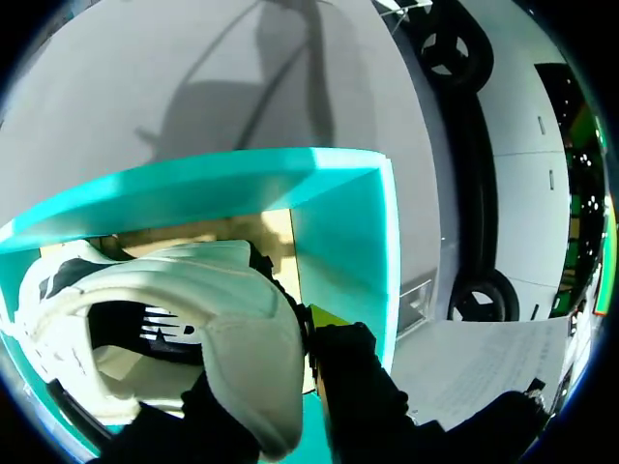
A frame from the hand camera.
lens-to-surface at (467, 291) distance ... 1.547 meters.
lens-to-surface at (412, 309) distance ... 0.308 meters.
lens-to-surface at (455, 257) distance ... 1.642 meters.
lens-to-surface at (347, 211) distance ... 0.112 meters.
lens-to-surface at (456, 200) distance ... 1.595 meters.
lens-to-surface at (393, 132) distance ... 0.265 meters.
